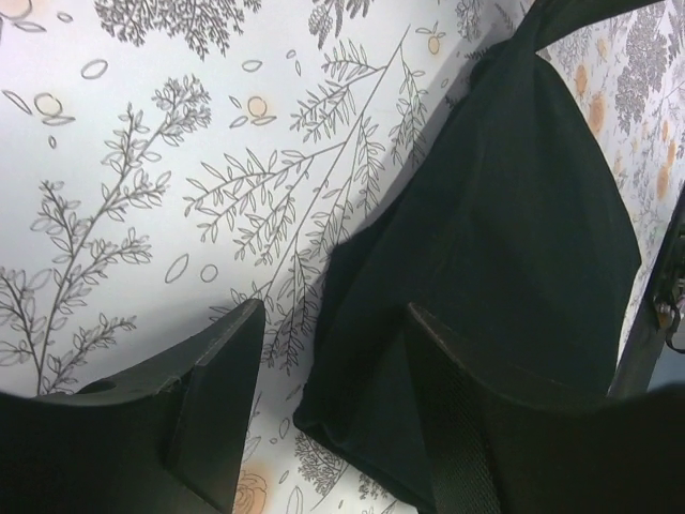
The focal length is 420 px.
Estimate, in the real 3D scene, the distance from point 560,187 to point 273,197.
199mm
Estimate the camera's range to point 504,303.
240mm
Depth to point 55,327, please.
119mm
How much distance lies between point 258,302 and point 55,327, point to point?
60mm
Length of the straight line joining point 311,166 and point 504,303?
142mm
